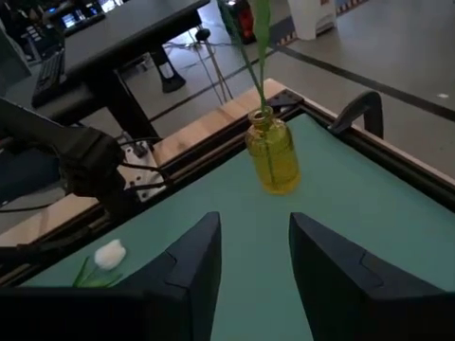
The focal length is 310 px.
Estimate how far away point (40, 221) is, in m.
0.613
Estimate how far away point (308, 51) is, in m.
2.632
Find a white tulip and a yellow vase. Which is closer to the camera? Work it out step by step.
White tulip: pixel (110, 254), depth ~ 45.5 cm
Yellow vase: pixel (268, 138), depth ~ 41.1 cm
Compare the depths: 41.1 < 45.5
Answer: yellow vase
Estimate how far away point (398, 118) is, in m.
1.717
